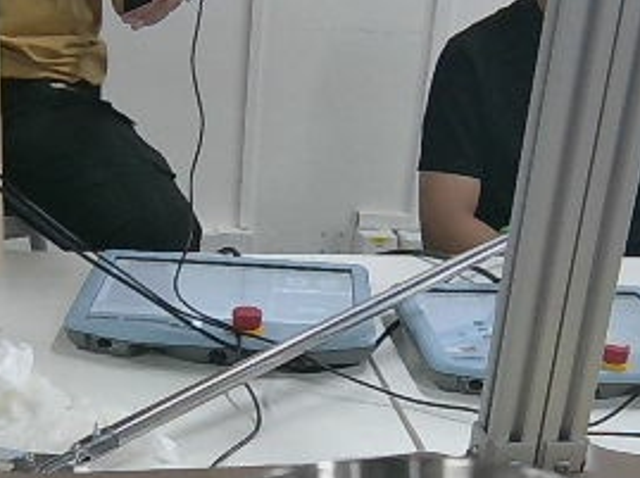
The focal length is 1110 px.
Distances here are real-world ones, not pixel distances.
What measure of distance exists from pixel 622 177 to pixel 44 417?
1.648 ft

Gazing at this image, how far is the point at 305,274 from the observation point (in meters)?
1.209

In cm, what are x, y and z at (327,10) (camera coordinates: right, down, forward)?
(1.6, -51.0, 252.7)

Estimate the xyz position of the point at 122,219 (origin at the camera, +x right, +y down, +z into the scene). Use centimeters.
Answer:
(-24.9, -2.3, 140.2)

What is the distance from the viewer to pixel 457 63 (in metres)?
1.717

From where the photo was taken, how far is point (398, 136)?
8.730ft

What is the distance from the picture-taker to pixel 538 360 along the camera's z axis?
0.644 m

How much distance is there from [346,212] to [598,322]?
205.3cm

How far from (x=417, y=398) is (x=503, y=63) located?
829 millimetres

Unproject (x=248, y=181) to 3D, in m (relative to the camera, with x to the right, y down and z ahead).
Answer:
(-0.167, -0.132, 2.606)

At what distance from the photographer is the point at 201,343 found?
40.12 inches

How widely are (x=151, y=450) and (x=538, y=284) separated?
0.375m

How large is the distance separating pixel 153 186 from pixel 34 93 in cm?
26.3

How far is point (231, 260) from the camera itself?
1.230m

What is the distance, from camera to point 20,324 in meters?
1.094

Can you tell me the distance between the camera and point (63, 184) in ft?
4.789

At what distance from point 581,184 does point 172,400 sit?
0.416m

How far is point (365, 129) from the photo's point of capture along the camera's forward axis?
2637mm
